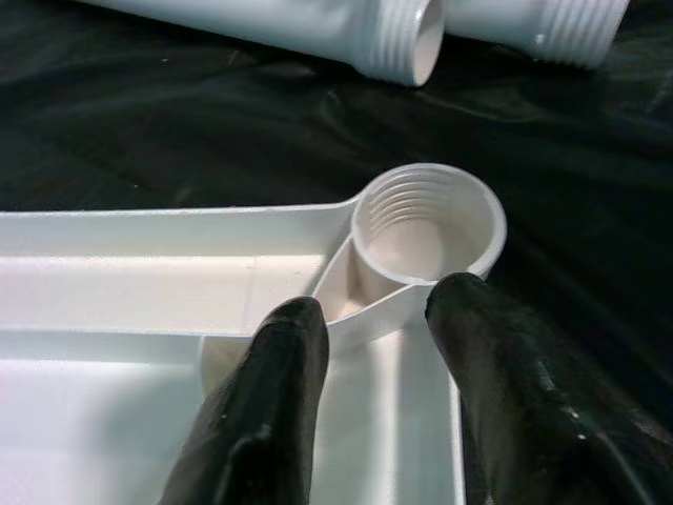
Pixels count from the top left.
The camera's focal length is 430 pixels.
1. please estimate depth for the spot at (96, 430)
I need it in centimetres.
The depth is 14.6 cm.
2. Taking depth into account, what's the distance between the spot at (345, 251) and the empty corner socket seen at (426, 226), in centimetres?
About 3.8 cm, straight-line.
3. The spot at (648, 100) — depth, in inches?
Close to 8.7 in.
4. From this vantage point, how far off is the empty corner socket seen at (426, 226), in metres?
I'd say 0.173 m.
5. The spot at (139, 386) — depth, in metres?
Estimated at 0.153 m.
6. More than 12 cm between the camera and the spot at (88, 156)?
Yes
